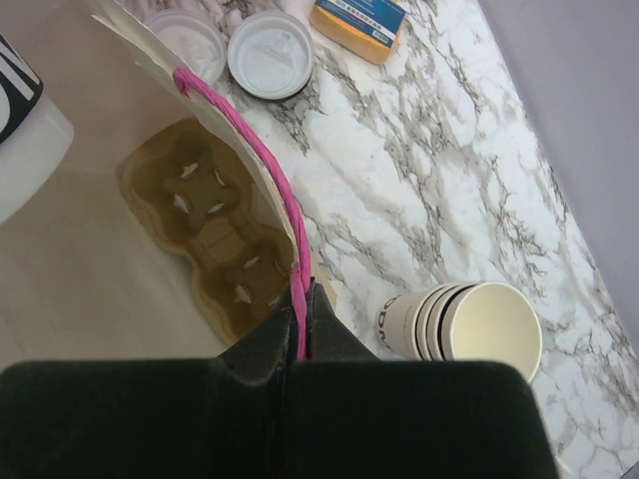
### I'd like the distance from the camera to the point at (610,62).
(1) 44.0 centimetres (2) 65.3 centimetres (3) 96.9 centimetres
(1)

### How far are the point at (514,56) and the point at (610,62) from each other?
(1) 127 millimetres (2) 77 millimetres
(1)

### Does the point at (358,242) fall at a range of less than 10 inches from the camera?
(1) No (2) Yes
(1)

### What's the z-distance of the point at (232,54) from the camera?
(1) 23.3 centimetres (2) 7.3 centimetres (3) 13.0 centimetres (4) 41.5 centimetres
(4)

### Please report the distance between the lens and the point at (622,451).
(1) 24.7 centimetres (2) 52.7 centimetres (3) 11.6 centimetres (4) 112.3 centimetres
(2)

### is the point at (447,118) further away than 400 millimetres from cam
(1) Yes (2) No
(1)

